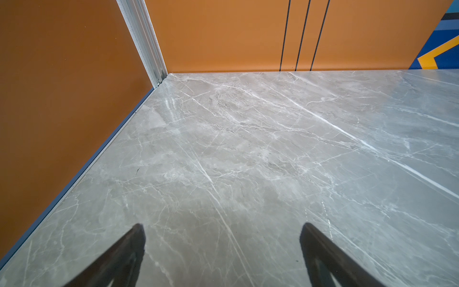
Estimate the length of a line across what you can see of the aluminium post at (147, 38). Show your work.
True size ≈ 5.5 cm
Edge pixels: (135, 44), (155, 35)
Size in pixels = sqrt((155 - 135)^2 + (44 - 35)^2) = 22 px
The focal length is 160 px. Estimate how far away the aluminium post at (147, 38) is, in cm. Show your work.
Depth = focal length * true size / size in pixels = 160 * 5.5 / 22 = 40.0 cm
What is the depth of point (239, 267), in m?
0.142
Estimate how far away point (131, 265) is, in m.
0.080
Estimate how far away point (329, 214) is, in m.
0.163
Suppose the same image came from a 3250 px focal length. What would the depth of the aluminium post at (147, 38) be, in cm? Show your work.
Depth = focal length * true size / size in pixels = 3250 * 5.5 / 22 = 812.5 cm
